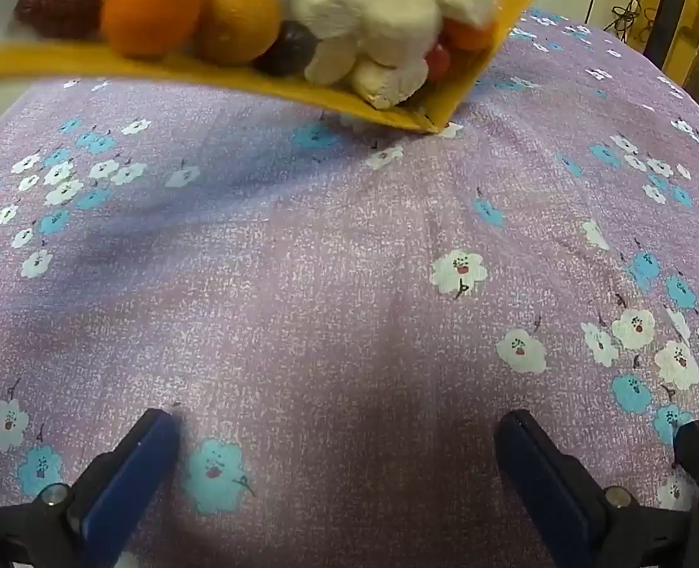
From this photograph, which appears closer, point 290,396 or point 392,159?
point 290,396

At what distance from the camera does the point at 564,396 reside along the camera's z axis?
4.50 inches

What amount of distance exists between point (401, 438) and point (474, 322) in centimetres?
4.9

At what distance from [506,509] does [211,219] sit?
0.156 metres

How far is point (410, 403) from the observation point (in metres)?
0.113

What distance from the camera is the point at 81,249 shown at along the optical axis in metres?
0.146

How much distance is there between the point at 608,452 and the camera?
10.1 centimetres

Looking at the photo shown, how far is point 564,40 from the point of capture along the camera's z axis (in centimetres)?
39.2

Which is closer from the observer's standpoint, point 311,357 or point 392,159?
point 311,357

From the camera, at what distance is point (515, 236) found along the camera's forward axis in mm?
157

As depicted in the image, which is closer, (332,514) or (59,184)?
(332,514)

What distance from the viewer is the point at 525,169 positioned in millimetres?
186

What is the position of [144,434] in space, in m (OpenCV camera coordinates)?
(-0.052, 0.038, 0.083)

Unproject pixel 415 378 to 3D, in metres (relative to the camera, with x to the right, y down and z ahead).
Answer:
(0.021, 0.030, 0.118)

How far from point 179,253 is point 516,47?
391 mm

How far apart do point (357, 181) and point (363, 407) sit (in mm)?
104

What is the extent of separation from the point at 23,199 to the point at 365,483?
23.9 cm

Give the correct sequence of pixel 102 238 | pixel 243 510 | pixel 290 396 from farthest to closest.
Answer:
pixel 102 238 > pixel 290 396 > pixel 243 510

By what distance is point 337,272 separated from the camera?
142 millimetres

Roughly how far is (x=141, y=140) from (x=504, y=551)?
0.262 m

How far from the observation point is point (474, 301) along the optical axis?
0.136 meters

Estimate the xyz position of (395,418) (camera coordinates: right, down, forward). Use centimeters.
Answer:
(1.4, 4.0, 11.0)

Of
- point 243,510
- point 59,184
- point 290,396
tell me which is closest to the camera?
point 243,510
